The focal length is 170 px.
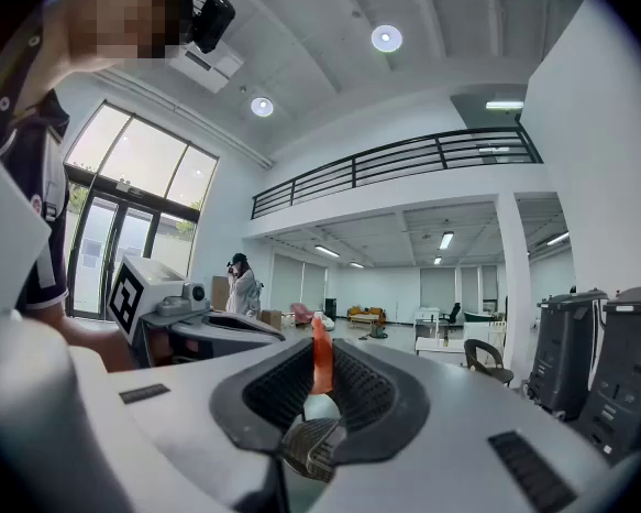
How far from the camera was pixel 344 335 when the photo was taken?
4745 millimetres

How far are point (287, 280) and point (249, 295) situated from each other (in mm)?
3352

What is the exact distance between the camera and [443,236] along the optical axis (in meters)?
2.748

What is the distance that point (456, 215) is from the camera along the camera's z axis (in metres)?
2.448

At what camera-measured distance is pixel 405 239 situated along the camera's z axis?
3500 mm

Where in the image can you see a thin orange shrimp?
[321,363]

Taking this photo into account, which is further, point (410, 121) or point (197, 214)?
point (197, 214)

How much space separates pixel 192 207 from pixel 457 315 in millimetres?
8712

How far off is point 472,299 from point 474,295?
7.16 inches

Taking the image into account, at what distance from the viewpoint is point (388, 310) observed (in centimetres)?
627.3

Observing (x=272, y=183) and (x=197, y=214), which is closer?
(x=197, y=214)

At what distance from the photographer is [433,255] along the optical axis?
16.794 ft

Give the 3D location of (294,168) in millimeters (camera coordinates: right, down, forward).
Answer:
(-645, -2107, 3710)

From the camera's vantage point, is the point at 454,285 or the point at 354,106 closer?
the point at 354,106

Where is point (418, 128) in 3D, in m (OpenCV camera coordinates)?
(1.711, -2.266, 2.226)

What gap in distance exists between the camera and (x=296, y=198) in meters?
3.378

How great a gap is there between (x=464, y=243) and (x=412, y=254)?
1.537 metres

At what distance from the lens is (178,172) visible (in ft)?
9.354
